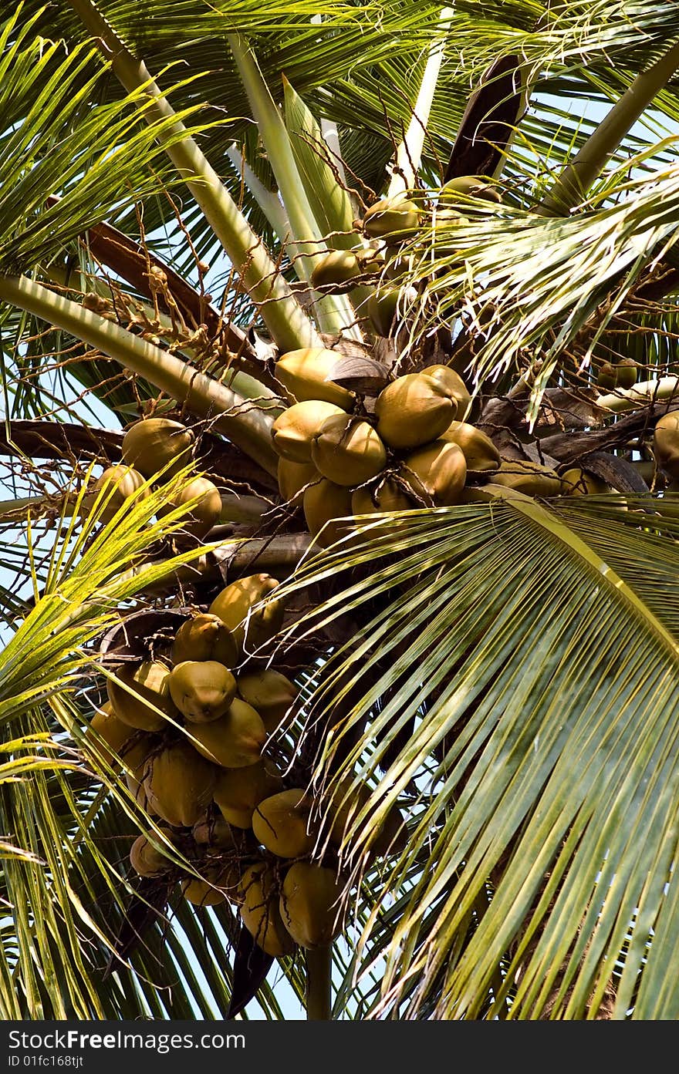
Input: What distance is there between the unripe coconut seen at x=265, y=910 and the cluster of coconut seen at x=158, y=466? Give it in cm.
Output: About 112 cm
Input: How far away does the coconut stalk seen at x=292, y=188 sit from the point where this was shot? Give it in cm.
Output: About 497 cm
Input: What distance is point x=524, y=873 from the camera at? Give it in cm.
Output: About 321 cm
Input: Verify: the cluster of coconut seen at x=158, y=466 has smaller depth from the camera than point x=665, y=735. Write 1 for yes and 0 for no.
Output: 0
Input: how far the coconut stalk seen at x=292, y=188 from point x=99, y=562
Give it in cm.
Output: About 177 cm
